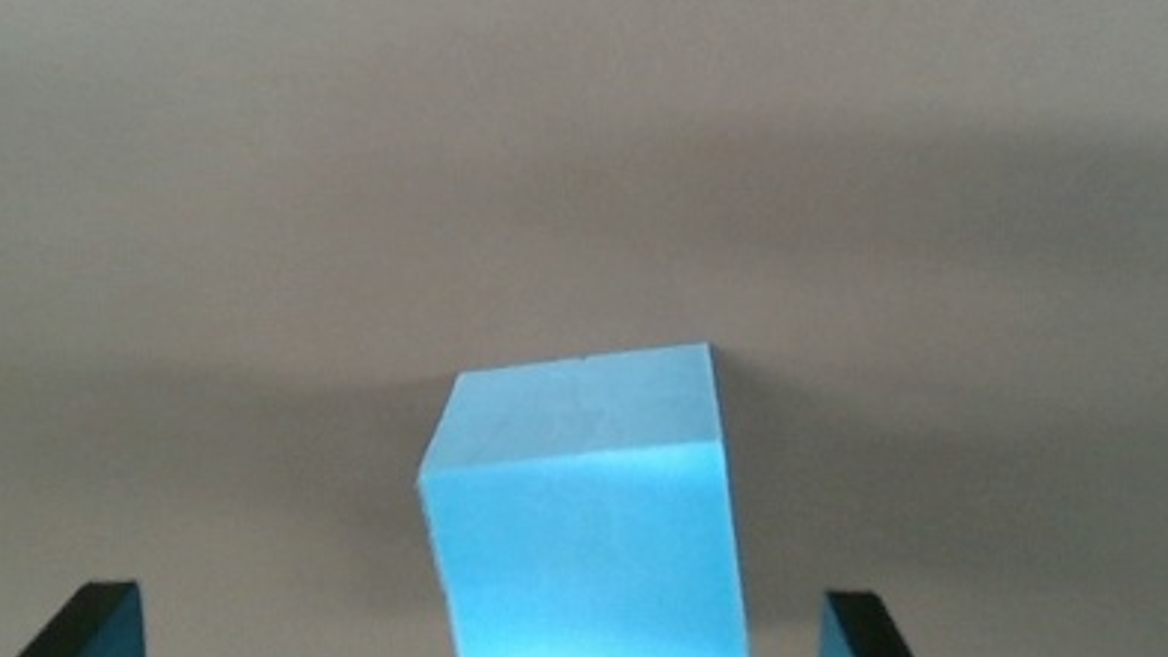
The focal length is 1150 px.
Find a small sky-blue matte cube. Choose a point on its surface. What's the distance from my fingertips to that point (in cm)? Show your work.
Where the fingertips would meet: pixel (493, 616), depth ≈ 16.4 cm
Small sky-blue matte cube: pixel (592, 536), depth ≈ 22.3 cm
Ahead = object depth − fingertip depth = 22.3 − 16.4 = 5.9 cm
Right of the fingertips ≈ 1.5 cm
Down from the fingertips ≈ 0.6 cm
Straight-line distance = √(ahead² + right² + down²) = √(5.9² + 1.5² + 0.6²) = 6.1 cm
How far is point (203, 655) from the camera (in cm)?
30.5
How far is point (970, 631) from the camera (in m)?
0.292
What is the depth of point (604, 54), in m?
0.267
